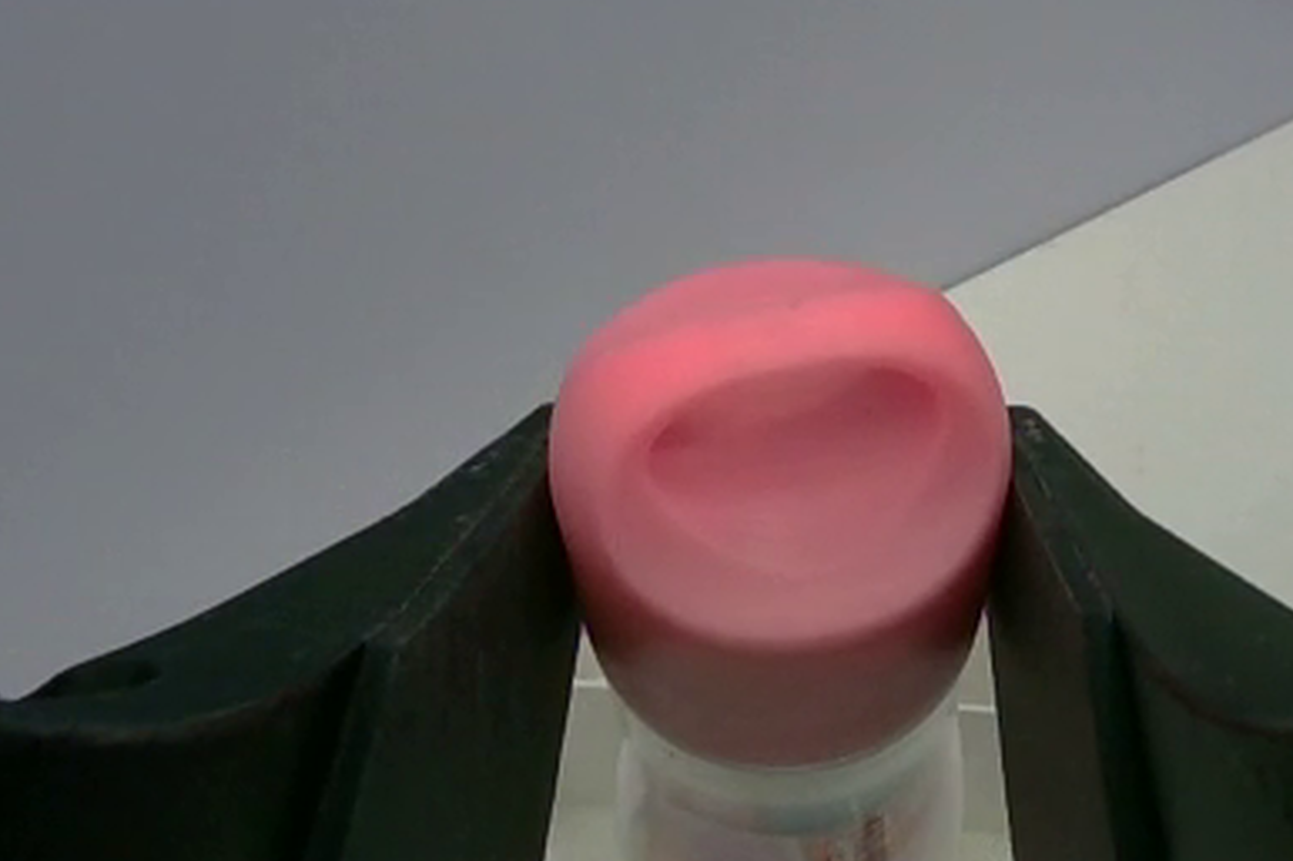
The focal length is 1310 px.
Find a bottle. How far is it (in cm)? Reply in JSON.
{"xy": [778, 433], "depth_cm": 11.7}
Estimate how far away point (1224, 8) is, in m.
0.592
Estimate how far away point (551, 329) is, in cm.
45.3
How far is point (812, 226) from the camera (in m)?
0.506
